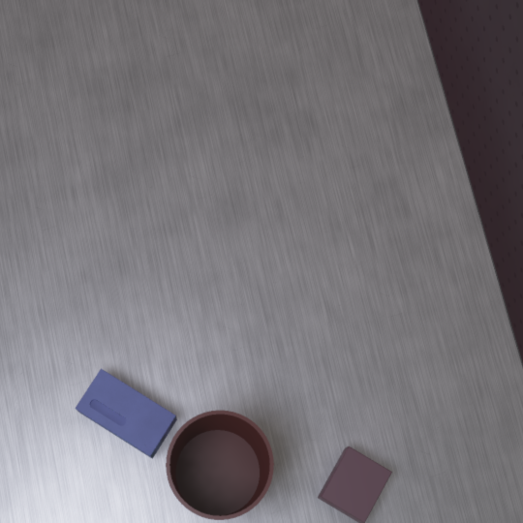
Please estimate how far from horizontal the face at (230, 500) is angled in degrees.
Approx. 0 degrees
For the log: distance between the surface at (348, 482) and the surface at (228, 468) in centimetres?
Approx. 11.2 centimeters
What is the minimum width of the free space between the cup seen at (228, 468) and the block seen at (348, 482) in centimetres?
Approx. 5.3 centimeters
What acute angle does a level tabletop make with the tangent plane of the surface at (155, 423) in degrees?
Approx. 0 degrees
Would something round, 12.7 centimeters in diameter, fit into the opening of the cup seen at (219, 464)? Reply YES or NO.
NO
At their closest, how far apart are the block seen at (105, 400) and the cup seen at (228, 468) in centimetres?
Approx. 1.5 centimeters
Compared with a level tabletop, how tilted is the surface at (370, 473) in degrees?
Approx. 0 degrees
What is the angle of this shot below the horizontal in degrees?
Approx. 76 degrees
